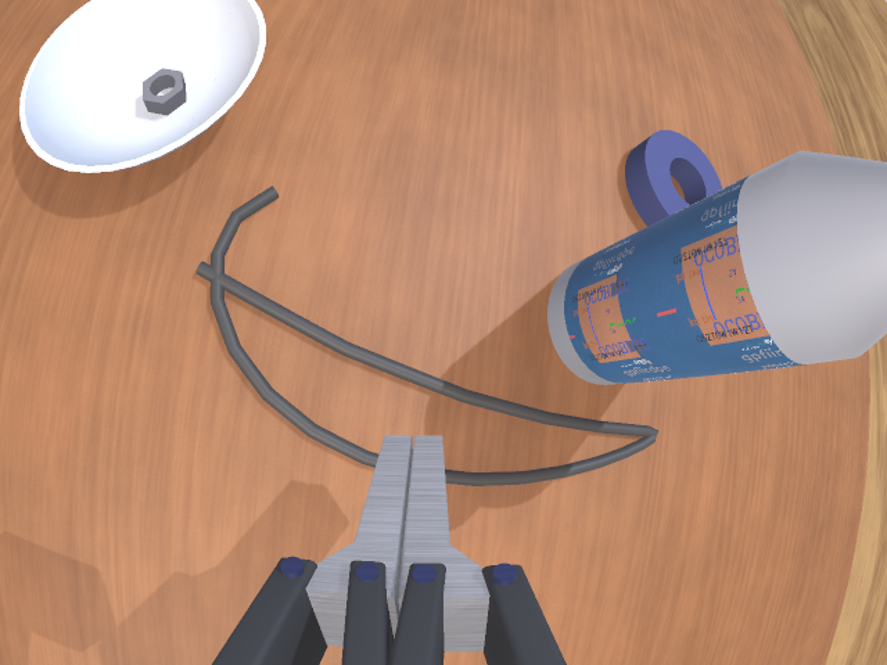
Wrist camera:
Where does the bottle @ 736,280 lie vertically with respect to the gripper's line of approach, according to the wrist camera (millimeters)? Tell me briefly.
Offset is 58 millimeters up.
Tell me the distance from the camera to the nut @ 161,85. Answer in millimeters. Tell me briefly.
It's about 162 millimeters away.
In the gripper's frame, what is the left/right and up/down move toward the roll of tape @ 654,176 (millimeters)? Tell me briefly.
124 millimeters right and 82 millimeters up in the gripper frame.
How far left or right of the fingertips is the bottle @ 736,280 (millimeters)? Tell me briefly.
Around 90 millimeters right.
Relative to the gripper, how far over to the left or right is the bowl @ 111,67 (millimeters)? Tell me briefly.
Estimate: 158 millimeters left.
